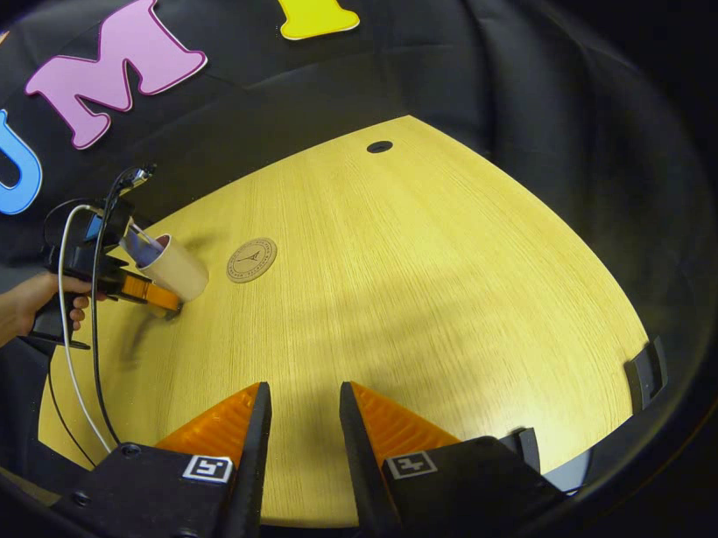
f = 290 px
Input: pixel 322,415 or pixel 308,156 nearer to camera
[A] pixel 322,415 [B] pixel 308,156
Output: A
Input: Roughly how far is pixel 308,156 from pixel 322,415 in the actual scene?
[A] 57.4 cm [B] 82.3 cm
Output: A
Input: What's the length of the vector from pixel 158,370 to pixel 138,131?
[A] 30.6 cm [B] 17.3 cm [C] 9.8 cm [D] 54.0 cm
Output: D
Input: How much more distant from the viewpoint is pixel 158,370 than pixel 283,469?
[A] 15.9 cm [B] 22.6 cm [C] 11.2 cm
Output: C
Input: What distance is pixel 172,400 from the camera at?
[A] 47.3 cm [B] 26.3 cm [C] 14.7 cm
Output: B
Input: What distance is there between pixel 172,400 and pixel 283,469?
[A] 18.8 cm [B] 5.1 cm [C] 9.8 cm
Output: A
